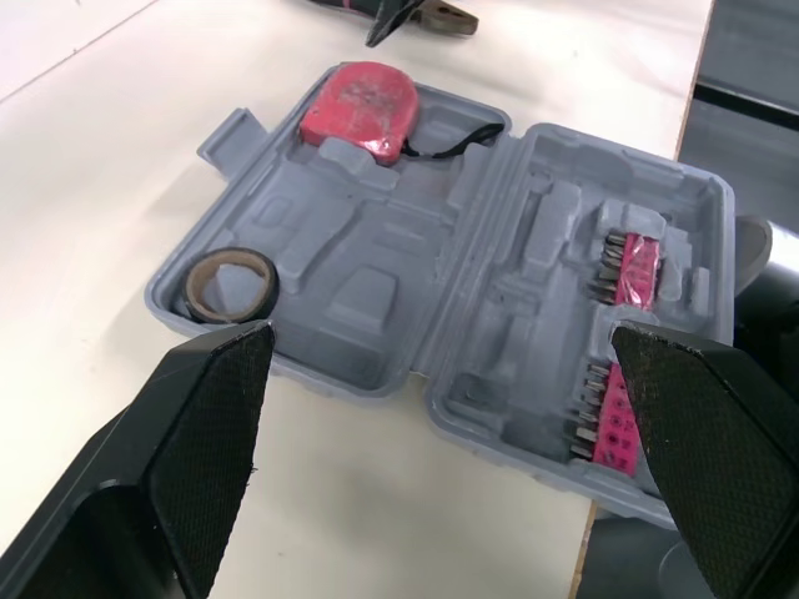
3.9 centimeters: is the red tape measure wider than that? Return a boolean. true
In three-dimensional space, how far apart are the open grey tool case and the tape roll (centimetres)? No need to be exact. approx. 7 centimeters
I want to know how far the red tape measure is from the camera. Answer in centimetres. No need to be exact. approx. 28 centimeters
